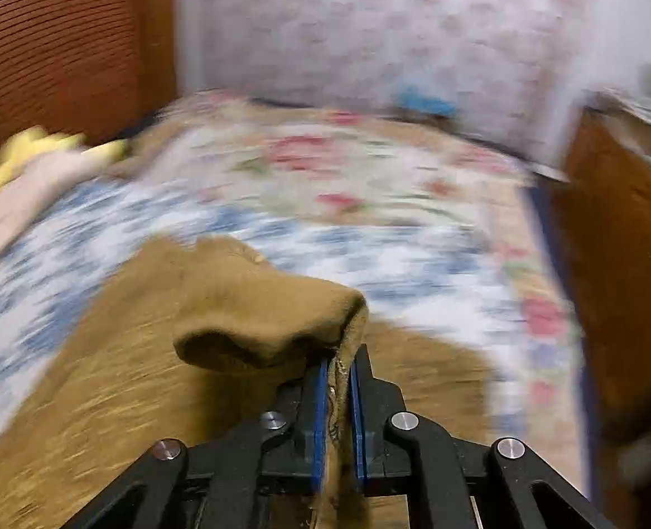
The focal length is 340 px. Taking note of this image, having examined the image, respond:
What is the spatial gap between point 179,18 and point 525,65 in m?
2.096

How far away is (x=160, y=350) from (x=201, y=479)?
0.620ft

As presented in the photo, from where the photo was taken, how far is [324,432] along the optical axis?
8.2 centimetres

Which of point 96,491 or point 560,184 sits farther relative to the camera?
point 560,184

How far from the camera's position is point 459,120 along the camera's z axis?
1713 millimetres

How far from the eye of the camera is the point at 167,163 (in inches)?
36.67

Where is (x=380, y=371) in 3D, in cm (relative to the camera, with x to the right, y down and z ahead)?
(3.9, 7.6, 23.8)

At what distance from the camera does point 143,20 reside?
0.945m

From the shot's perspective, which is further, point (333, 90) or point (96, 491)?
point (333, 90)

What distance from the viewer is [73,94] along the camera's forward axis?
805mm

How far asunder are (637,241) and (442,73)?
4.219ft

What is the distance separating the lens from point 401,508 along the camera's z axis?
16.7cm

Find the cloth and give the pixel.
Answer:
(279,322)

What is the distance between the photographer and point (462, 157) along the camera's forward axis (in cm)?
114.1

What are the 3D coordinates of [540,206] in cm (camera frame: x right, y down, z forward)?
(72.3, -20.0, 100.4)

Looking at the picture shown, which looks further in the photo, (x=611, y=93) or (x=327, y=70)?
(x=327, y=70)

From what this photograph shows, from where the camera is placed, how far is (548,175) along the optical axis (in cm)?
161.5

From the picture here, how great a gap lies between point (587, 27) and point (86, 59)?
2.237 meters
